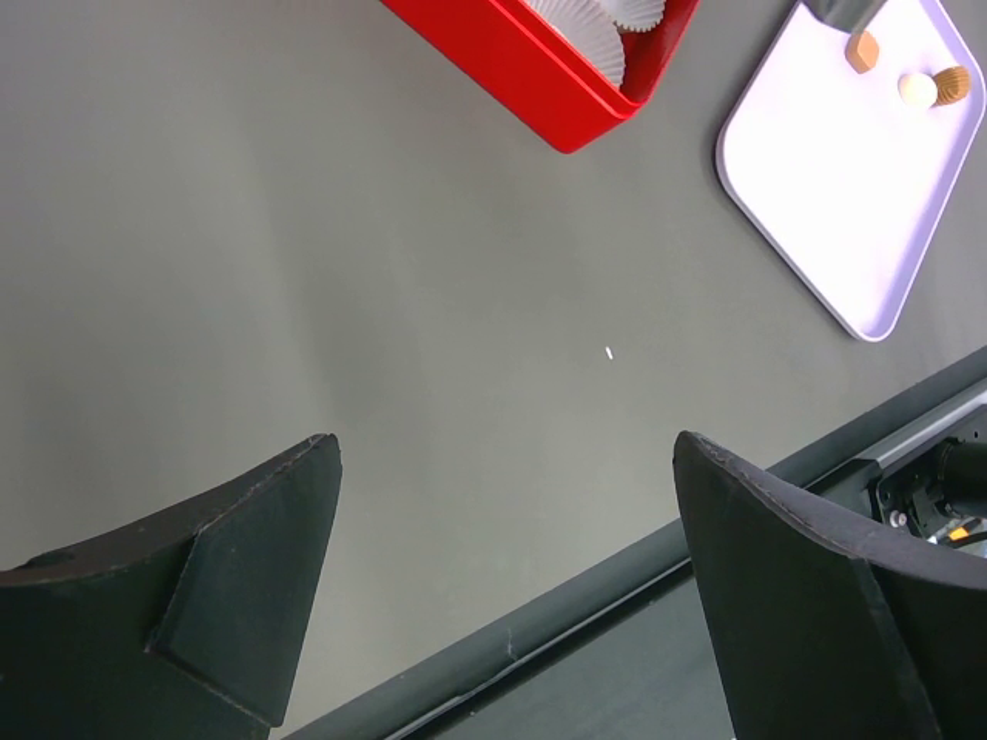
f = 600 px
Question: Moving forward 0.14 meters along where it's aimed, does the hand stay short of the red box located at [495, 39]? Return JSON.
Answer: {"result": true}

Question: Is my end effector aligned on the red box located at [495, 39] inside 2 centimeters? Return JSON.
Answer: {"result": true}

